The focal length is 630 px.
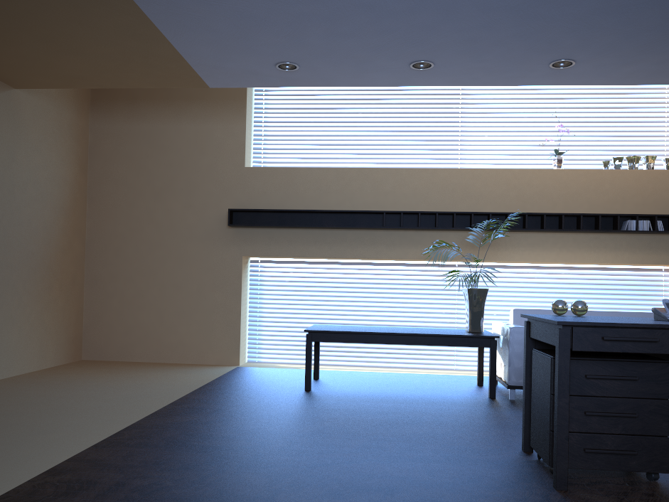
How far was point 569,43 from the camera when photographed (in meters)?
5.12

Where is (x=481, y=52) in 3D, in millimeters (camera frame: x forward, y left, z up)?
(5372, -1231, 1655)

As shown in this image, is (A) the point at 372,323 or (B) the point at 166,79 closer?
(B) the point at 166,79

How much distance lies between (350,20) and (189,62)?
173 centimetres

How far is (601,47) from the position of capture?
5.21 m

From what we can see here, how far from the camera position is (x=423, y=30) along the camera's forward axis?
4927 mm

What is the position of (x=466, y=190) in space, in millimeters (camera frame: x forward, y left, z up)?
(7845, -1630, 738)

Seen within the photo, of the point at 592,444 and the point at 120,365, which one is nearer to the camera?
the point at 592,444

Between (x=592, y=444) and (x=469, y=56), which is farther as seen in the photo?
(x=469, y=56)

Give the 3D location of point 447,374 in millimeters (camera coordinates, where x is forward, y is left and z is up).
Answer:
(7673, -1380, -1508)

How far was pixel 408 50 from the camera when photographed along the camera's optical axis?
5353 mm

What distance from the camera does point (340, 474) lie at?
345cm

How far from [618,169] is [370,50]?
3967mm

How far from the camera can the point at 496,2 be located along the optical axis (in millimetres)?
4436

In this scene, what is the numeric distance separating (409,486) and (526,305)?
17.1ft

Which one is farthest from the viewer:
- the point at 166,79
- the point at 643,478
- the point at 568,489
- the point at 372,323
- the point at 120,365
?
the point at 372,323

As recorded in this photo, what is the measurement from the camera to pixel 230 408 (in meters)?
5.20

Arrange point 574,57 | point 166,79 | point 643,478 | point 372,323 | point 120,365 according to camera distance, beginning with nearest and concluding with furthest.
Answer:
point 643,478 → point 574,57 → point 166,79 → point 120,365 → point 372,323

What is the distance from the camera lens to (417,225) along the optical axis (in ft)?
25.7

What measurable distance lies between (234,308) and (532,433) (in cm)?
481

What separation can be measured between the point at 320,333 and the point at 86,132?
14.3 feet

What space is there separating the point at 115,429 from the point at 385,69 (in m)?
3.82

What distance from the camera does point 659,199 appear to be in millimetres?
7655
